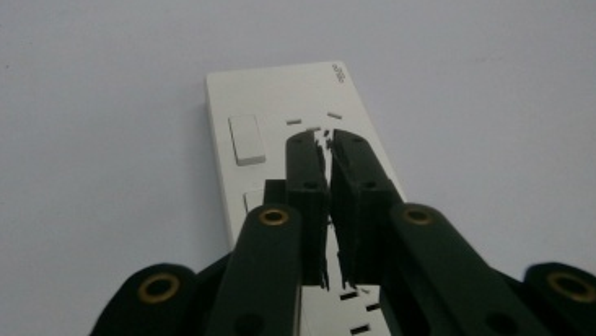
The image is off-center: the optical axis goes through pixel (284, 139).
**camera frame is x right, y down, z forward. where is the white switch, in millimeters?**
-20, 0, 176

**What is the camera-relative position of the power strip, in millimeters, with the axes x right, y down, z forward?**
0, -17, 192

